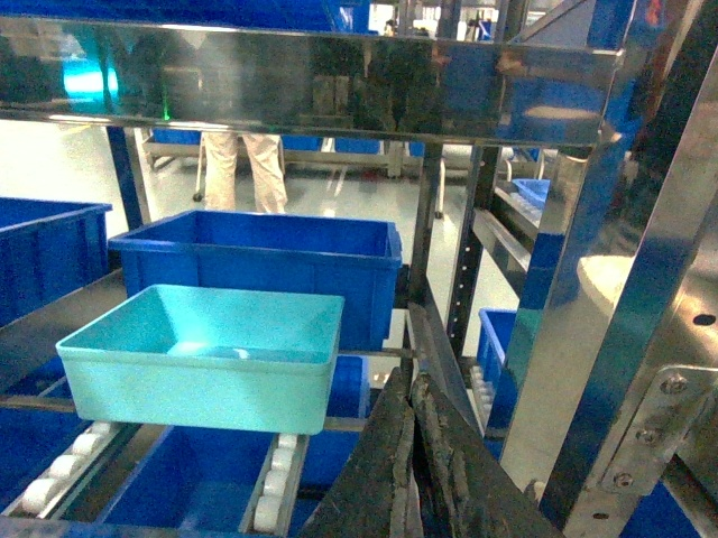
Looking at this photo, what's the depth of pixel (x=258, y=518)? Roughly is fine. Tell me briefly.
Estimated at 44 cm.
Pixel (x=75, y=493) and pixel (x=462, y=279): which of them is farther from the lens? Tell me briefly.
Pixel (x=462, y=279) is more distant.
How much distance lies between pixel (x=352, y=475) and pixel (x=570, y=71), point to point? Roughly is fine. Tell me briefly.
Around 17 cm, point to point.
What's the range from the camera to pixel (x=214, y=271)? Roughly is fine. Tell me briefly.
It's about 75 cm away.
Depth difference? pixel (x=570, y=71) vs. pixel (x=352, y=475). Roughly is fine. Tell me briefly.
About 11 cm further away.
